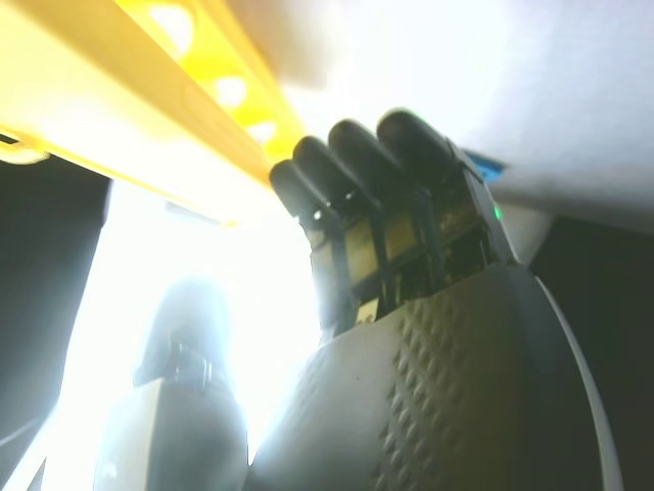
### In this image, is the surface at <179, 221> over 0.24m away from the camera?
A. Yes B. No
A

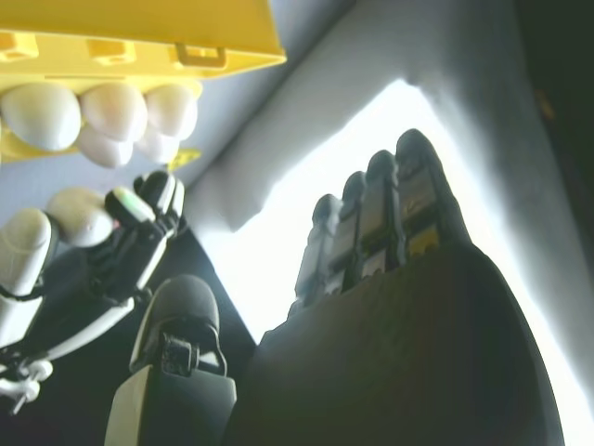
### In this image, is the surface at <188, 211> over 1m away from the camera?
A. No B. Yes
A

